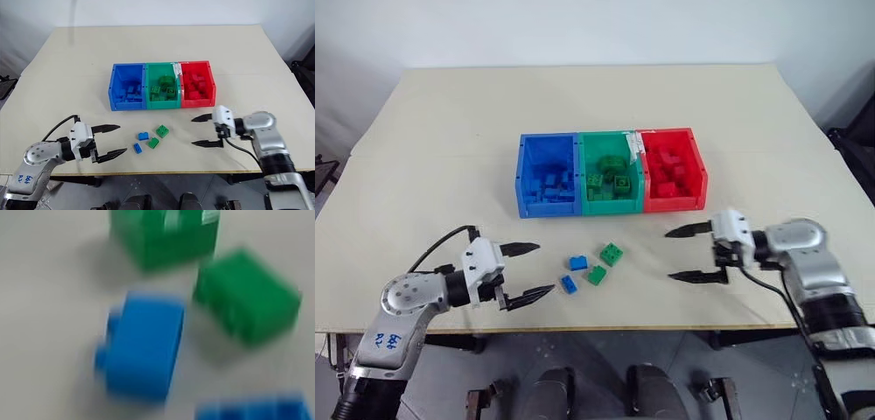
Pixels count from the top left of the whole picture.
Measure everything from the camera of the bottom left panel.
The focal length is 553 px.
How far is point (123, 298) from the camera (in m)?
0.197
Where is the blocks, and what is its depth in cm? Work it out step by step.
Pixel: (141, 345)
Edges: (105, 337), (178, 355)
Size in the image = √((178 − 105)² + (355 − 337)²) = 75 px
Actual size ≈ 2.4 cm
Distance from the camera = focal length × actual size ÷ size in the image = 553 × 2.4 ÷ 75 = 17.7 cm
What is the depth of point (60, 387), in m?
0.171
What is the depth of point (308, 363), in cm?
16.9
